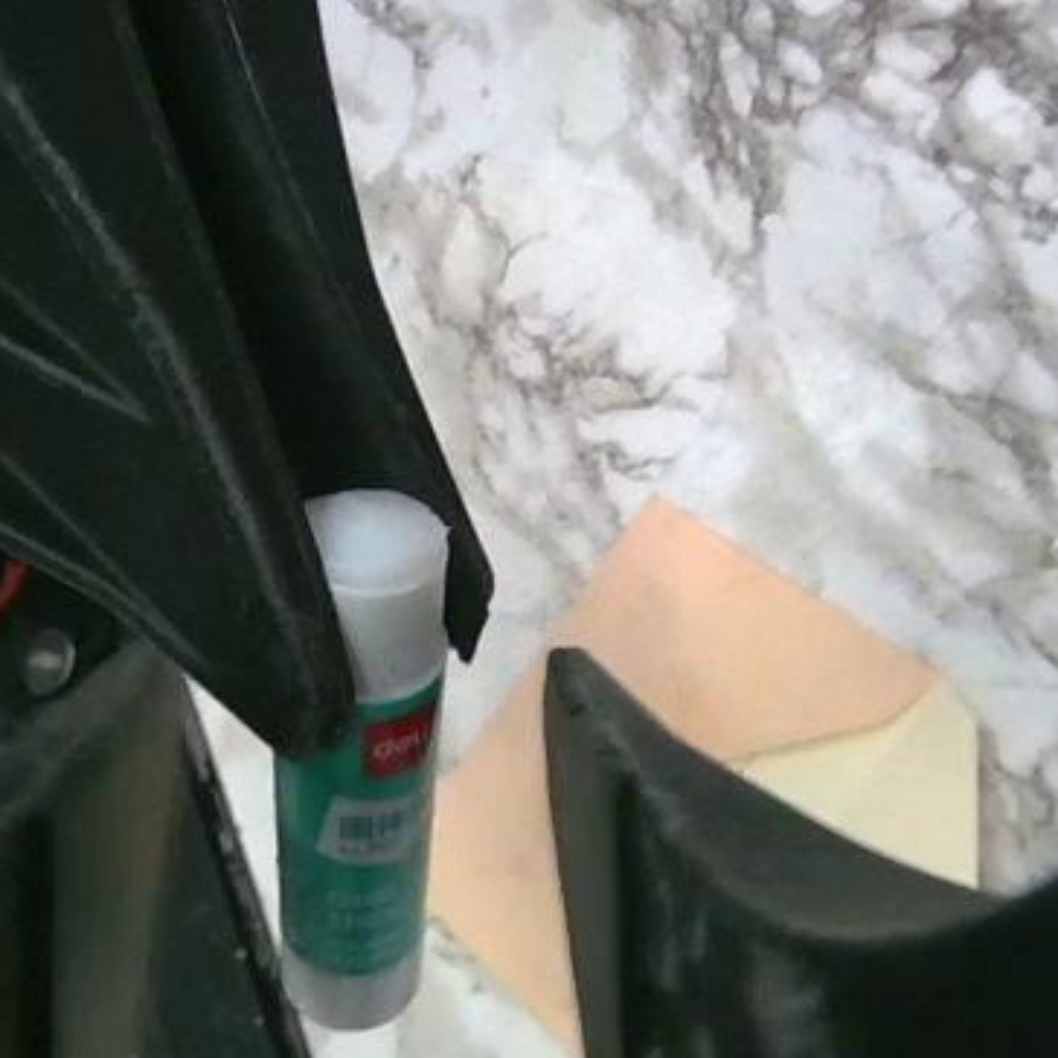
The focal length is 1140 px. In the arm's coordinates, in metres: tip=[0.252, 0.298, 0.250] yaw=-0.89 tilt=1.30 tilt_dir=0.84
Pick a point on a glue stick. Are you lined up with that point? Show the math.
Glue stick: at (353, 803)
Spot straight below the gripper: (371, 672)
Offset right in the image ≈ 0.008 m
Offset up in the image ≈ -0.020 m
Image right, in the arm's axes = (cos(yaw), sin(yaw)) = (cos(-0.89), sin(-0.89)) = (0.629, -0.777)
Image up, in the arm's axes = (-sin(yaw), cos(yaw)) = (0.777, 0.629)
Move = offset right × image right + offset up × image up = 0.008 × (0.629, -0.777) + (-0.020) × (0.777, 0.629) = (-0.011, -0.019) m
Goal = tip + move = (0.252, 0.298) + (-0.011, -0.019) = (0.241, 0.279) m
Length of the move = √((-0.011)² + (-0.019)²) = 0.022 m
Lined up (within 0.02 m)? 0.022 ≥ 0.02, so no
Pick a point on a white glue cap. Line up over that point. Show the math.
White glue cap: at (379, 536)
Spot straight below the gripper: (371, 672)
Offset right in the image ≈ 0.021 m
Offset up in the image ≈ 0.004 m
Image right, in the arm's axes = (cos(yaw), sin(yaw)) = (cos(-0.89), sin(-0.89)) = (0.629, -0.777)
Image up, in the arm's axes = (-sin(yaw), cos(yaw)) = (0.777, 0.629)
Move = offset right × image right + offset up × image up = 0.021 × (0.629, -0.777) + 0.004 × (0.777, 0.629) = (0.016, -0.014) m
Goal = tip + move = (0.252, 0.298) + (0.016, -0.014) = (0.268, 0.284) m
Length of the move = √(0.016² + (-0.014)²) = 0.021 m
Lined up to begin with (within 0.02 m)? 0.021 ≥ 0.02, so no
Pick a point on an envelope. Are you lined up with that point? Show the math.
Envelope: at (751, 667)
Spot straight below the gripper: (371, 672)
Offset right in the image ≈ -0.006 m (measured in the arm's xy plane; from this camera angle, the point appears right of the landing spot)
Offset up in the image ≈ 0.055 m
Image right, in the arm's axes = (cos(yaw), sin(yaw)) = (cos(-0.89), sin(-0.89)) = (0.629, -0.777)
Image up, in the arm's axes = (-sin(yaw), cos(yaw)) = (0.777, 0.629)
Move = offset right × image right + offset up × image up = -0.006 × (0.629, -0.777) + 0.055 × (0.777, 0.629) = (0.039, 0.039) m
Goal = tip + move = (0.252, 0.298) + (0.039, 0.039) = (0.291, 0.337) m
Length of the move = √(0.039² + 0.039²) = 0.055 m
Lined up (within 0.02 m)? 0.055 ≥ 0.02, so no
